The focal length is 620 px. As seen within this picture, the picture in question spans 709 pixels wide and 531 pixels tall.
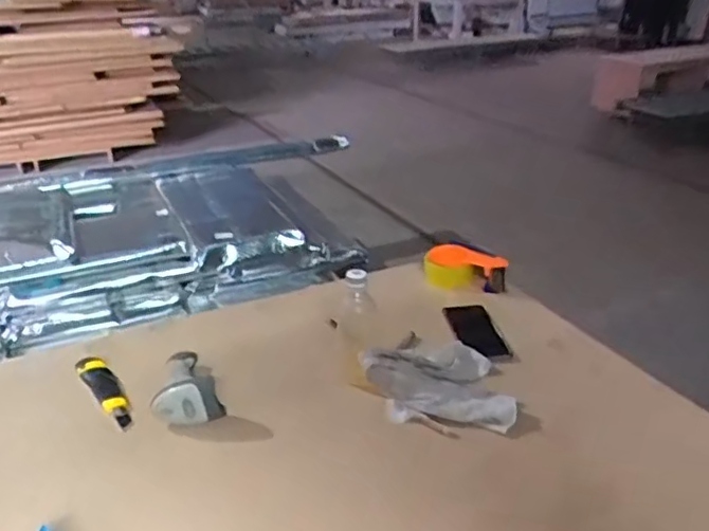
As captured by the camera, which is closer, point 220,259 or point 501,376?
point 501,376

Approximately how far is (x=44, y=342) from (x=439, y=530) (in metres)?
1.66

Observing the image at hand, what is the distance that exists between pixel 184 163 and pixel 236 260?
0.85m

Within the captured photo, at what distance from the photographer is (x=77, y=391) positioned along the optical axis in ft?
3.02

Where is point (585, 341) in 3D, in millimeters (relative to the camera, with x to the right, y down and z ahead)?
(368, 120, 990)

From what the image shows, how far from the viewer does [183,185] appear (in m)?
2.73

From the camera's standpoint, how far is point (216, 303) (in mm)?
2291

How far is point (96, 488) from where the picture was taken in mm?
748

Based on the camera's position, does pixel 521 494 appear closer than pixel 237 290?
Yes

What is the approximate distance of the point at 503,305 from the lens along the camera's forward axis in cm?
117.3

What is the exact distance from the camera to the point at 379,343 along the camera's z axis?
107.6 cm

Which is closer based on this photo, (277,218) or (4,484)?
(4,484)

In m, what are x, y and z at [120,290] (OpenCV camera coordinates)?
(-0.779, 0.083, 2.067)

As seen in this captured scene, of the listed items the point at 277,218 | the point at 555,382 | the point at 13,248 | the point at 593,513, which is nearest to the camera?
the point at 593,513

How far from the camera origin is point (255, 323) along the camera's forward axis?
3.567 ft

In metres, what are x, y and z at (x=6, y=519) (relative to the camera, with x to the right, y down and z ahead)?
(-0.395, 0.289, 0.707)

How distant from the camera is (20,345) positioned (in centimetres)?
192.7

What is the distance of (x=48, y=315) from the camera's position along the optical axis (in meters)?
1.97

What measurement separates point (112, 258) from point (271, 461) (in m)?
1.44

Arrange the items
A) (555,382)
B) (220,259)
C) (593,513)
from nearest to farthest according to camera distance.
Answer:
(593,513)
(555,382)
(220,259)

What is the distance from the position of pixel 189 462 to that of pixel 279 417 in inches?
5.30

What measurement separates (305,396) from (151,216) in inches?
64.73

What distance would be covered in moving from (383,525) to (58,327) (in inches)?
63.50
